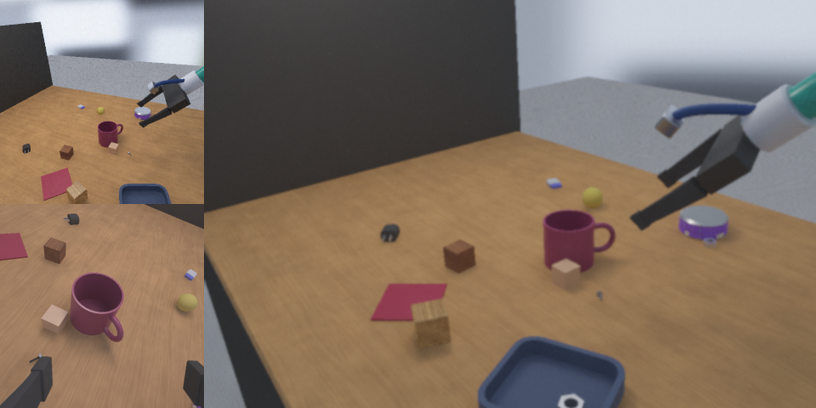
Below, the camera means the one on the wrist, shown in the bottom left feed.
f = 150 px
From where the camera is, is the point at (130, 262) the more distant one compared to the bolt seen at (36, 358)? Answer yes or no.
Yes.
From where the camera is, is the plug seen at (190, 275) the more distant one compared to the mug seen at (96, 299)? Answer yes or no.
Yes.
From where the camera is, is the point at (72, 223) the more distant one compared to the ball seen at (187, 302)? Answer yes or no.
Yes.
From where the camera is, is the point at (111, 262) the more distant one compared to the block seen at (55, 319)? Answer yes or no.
Yes.
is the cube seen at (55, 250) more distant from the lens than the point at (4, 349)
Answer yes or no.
Yes.
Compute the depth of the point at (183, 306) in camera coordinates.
Estimated at 34 cm.
